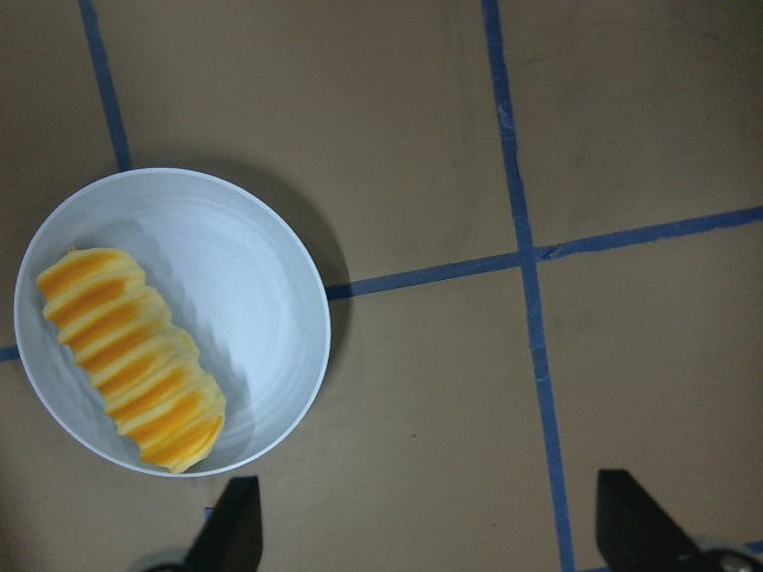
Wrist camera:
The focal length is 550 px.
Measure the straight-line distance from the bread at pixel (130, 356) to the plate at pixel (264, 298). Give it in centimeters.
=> That's roughly 8.8 cm.
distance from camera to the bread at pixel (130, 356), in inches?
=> That's 13.2 in.
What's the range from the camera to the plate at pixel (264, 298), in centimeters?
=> Maybe 37.1 cm.
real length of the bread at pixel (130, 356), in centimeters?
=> It measures roughly 15.0 cm.
